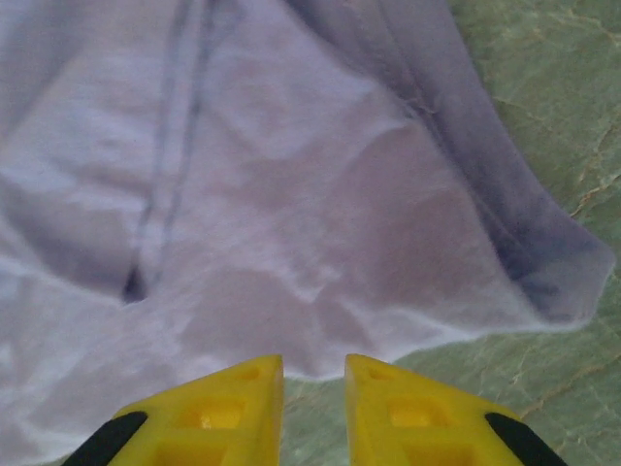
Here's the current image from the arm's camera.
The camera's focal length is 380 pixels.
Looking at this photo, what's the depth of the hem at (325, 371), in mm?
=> 157 millimetres
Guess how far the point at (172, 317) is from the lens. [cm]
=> 17.4 centimetres
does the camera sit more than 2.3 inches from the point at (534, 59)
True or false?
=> True
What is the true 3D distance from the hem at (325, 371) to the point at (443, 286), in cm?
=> 6.2 centimetres
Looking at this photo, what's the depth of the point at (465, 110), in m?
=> 0.109 metres
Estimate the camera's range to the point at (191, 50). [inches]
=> 5.0 inches
